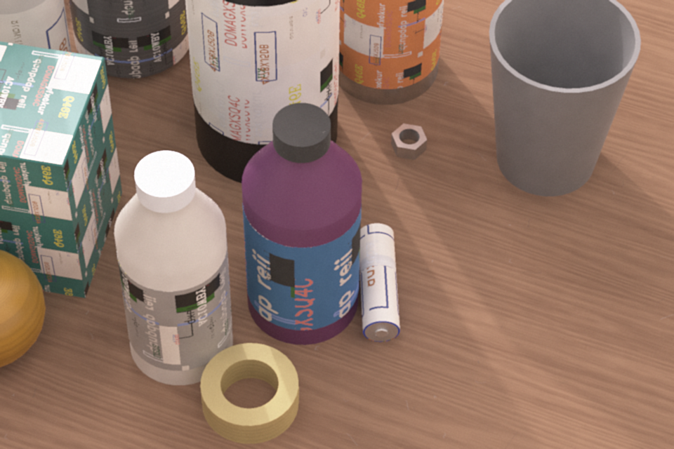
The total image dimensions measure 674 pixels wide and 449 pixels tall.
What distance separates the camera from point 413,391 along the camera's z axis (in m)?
1.019

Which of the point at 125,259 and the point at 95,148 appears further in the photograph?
the point at 95,148

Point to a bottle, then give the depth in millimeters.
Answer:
(173, 271), 936 millimeters

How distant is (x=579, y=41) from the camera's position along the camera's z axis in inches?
42.82

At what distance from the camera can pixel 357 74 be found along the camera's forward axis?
1134 mm

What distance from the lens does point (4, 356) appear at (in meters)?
0.995

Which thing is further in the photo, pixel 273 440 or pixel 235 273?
pixel 235 273

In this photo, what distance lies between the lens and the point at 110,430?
1001 mm

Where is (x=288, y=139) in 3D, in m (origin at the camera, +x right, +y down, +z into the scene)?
(-0.025, -0.043, 0.928)

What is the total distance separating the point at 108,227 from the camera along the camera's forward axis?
108.2cm

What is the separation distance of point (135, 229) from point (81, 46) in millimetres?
254

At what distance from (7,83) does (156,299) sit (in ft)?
0.491

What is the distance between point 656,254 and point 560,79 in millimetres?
123

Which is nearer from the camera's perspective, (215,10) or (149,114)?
(215,10)

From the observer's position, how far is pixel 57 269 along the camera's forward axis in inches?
40.81

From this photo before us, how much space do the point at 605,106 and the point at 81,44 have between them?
33.7 centimetres

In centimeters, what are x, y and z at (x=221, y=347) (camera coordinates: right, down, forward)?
(-6.4, 6.8, 101.2)

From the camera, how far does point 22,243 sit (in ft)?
3.358

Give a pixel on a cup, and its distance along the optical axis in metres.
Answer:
[562, 55], 1.099 metres
